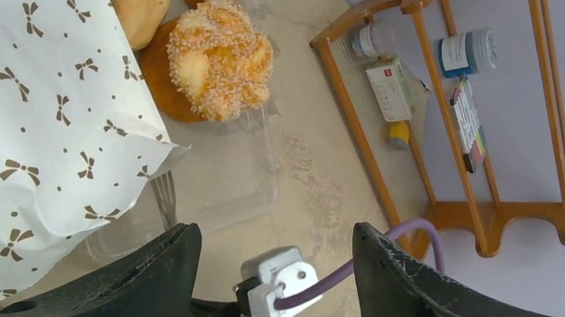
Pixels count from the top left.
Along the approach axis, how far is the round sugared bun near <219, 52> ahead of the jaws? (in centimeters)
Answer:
25.7 centimeters
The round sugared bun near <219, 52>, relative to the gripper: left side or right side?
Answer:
left
